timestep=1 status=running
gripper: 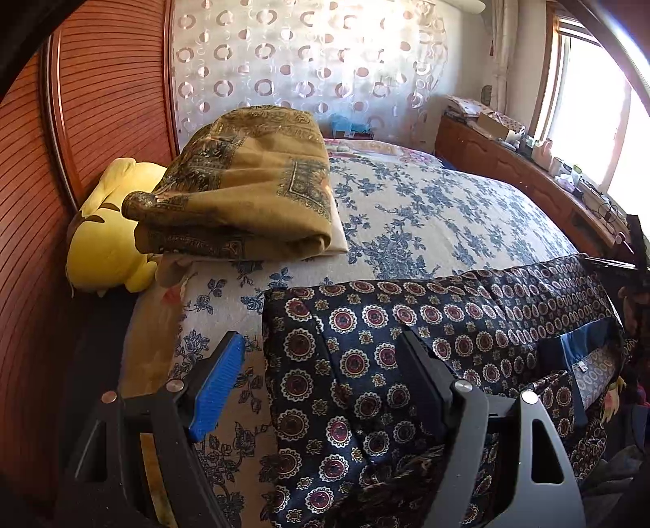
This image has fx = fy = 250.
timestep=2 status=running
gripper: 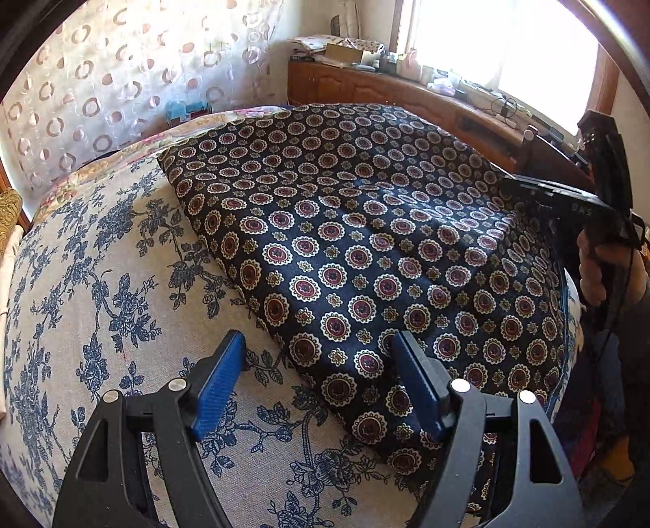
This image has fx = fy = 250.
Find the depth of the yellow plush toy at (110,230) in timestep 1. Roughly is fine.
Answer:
37 cm
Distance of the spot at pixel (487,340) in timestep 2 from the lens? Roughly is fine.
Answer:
12 cm
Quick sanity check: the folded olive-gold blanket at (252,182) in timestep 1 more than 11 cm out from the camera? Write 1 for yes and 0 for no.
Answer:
1
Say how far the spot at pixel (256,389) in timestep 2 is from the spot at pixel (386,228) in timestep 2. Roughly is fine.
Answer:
12 cm
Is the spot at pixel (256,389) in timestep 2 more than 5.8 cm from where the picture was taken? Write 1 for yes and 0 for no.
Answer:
1
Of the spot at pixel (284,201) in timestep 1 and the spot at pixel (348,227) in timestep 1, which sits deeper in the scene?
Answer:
The spot at pixel (348,227) in timestep 1
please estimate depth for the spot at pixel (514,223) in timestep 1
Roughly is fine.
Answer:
33 cm
